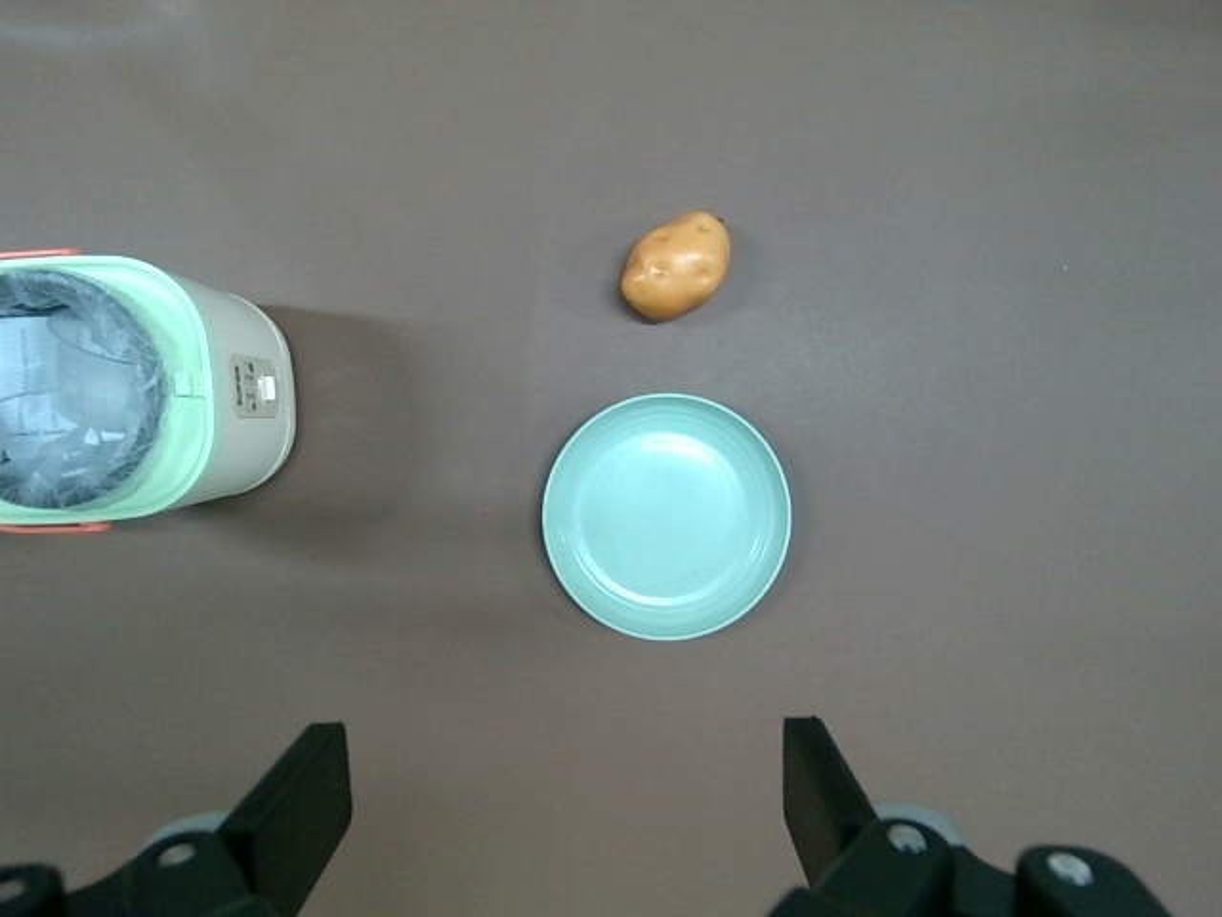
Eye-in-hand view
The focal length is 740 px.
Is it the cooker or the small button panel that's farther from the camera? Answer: The small button panel.
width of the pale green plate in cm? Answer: 19.9 cm.
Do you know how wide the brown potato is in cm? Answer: 9.2 cm.
